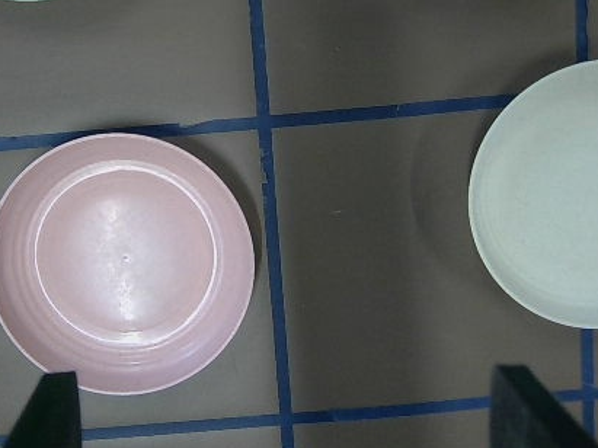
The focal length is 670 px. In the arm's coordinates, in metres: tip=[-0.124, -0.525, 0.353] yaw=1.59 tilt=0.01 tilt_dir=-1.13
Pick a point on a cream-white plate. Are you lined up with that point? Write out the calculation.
Cream-white plate: at (581, 168)
Where the gripper would land: (249, 163)
Offset right in the picture ≈ 0.253 m
Offset up in the picture ≈ -0.004 m
Picture right, in the arm's axes = (cos(yaw), sin(yaw)) = (cos(1.59), sin(1.59)) = (-0.019, 1.000)
Picture up, in the arm's axes = (-sin(yaw), cos(yaw)) = (-1.000, -0.019)
Move = offset right × picture right + offset up × picture up = 0.253 × (-0.019, 1.000) + (-0.004) × (-1.000, -0.019) = (-0.001, 0.253) m
Target = tip + move = (-0.124, -0.525) + (-0.001, 0.253) = (-0.125, -0.272) m
Distance to move = √((-0.001)² + 0.253²) = 0.253 m
Lined up (within 0.02 m)? 0.253 ≥ 0.02, so no
